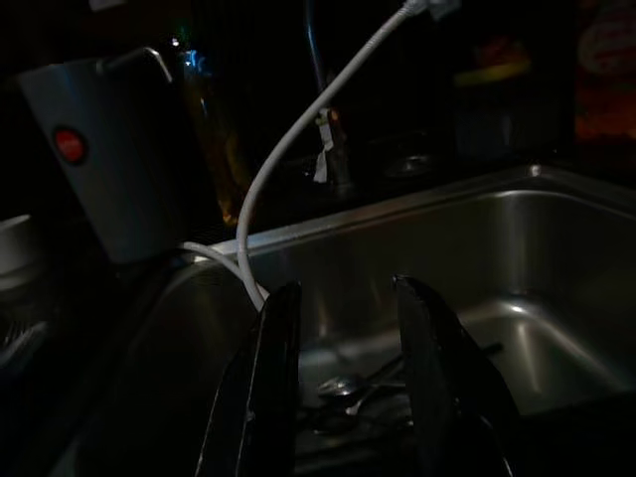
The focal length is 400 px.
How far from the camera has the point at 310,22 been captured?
19.64 inches

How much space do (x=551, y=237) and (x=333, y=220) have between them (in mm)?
269

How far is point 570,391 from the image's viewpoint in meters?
0.437

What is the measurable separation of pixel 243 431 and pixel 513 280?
0.559 metres

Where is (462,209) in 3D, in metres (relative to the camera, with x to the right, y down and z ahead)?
(0.193, -0.024, 0.529)

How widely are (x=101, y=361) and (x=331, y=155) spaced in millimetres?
360

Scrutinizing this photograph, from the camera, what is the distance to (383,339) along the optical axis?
574mm

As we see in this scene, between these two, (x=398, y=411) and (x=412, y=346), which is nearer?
(x=412, y=346)

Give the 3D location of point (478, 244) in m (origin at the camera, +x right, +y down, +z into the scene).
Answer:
(0.219, 0.024, 0.541)

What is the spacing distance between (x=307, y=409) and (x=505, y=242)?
0.337 metres

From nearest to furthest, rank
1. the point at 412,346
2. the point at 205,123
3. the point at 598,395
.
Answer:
the point at 412,346, the point at 598,395, the point at 205,123

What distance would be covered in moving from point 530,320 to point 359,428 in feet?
0.864

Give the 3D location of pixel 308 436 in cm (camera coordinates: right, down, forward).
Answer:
(-0.8, 25.1, 48.0)

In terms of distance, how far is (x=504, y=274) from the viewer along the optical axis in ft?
1.790

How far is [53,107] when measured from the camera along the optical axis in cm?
46.1

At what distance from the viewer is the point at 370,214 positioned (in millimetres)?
545

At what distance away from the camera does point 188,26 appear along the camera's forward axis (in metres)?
0.522

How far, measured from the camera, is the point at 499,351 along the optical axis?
514mm

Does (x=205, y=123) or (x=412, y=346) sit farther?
(x=205, y=123)

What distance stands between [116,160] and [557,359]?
1.895 feet

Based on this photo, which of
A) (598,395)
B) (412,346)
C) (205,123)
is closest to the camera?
(412,346)

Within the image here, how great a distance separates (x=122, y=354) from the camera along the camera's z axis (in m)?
0.374

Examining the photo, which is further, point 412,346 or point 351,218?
point 351,218
